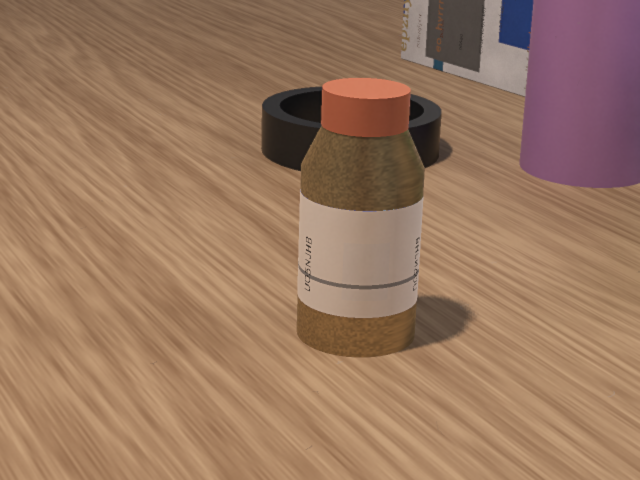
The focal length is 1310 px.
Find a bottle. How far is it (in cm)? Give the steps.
Location: (360, 222)
Endpoints: (354, 356), (366, 78)
Apparent span = √((366 − 354)² + (356 − 78)²) = 278 px
Physical span ≈ 9.7 cm
Depth = focal length × physical span / apparent span = 1310 × 9.7 / 278 = 45.7 cm
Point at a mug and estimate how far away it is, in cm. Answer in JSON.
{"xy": [583, 93], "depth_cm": 63.4}
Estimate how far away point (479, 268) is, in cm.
54.0
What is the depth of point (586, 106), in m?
0.635
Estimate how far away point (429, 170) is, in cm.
66.7
